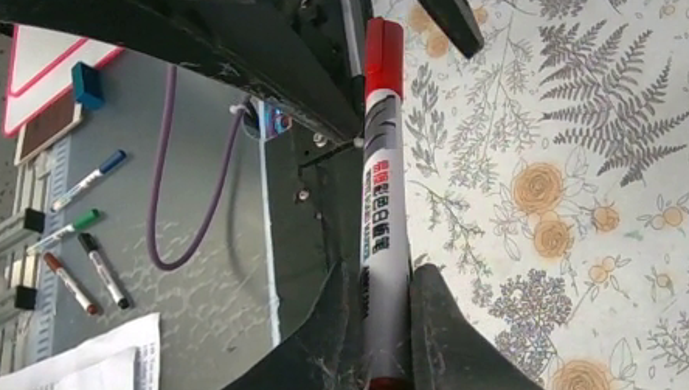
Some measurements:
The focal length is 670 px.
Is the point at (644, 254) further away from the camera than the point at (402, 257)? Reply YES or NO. YES
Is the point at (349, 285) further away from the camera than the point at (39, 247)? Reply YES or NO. NO
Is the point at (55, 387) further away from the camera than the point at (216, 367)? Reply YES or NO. YES
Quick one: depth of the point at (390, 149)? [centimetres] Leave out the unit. 17.1
